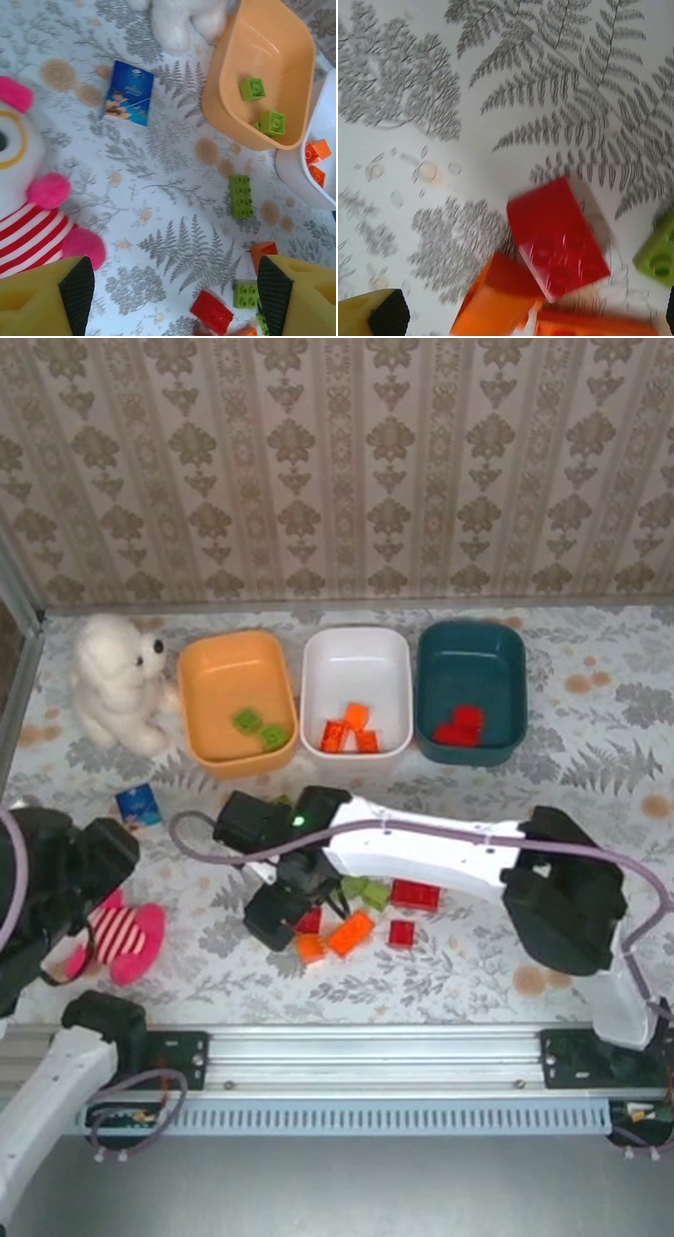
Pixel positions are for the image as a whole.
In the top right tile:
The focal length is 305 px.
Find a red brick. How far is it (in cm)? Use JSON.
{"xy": [557, 237], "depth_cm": 13.4}
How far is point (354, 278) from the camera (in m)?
0.17
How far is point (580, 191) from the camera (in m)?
0.14
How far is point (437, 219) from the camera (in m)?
0.15
